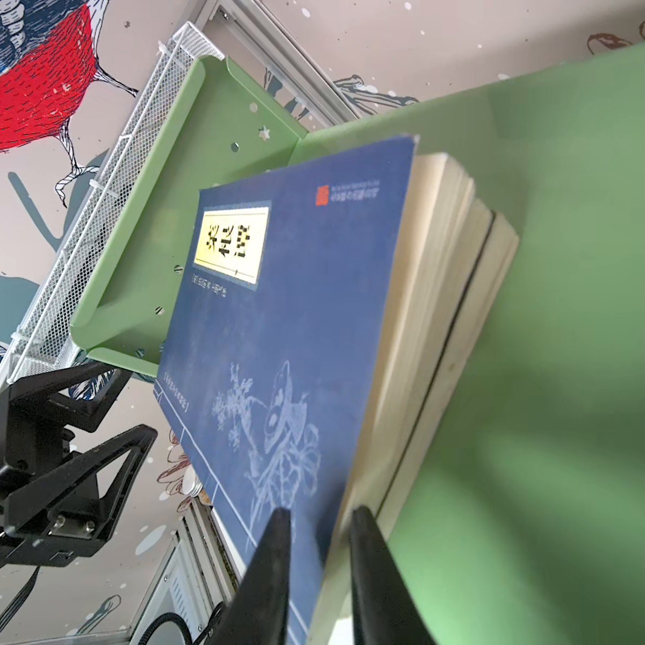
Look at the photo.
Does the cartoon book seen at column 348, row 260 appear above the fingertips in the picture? yes
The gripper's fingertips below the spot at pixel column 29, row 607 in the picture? no
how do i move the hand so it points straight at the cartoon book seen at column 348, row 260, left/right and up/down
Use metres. 0.009 m to the right / 0.055 m up
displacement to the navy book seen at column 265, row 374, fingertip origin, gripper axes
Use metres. 0.018 m to the left / 0.011 m up / 0.047 m forward
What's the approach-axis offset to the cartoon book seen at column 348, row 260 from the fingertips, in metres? 0.036 m
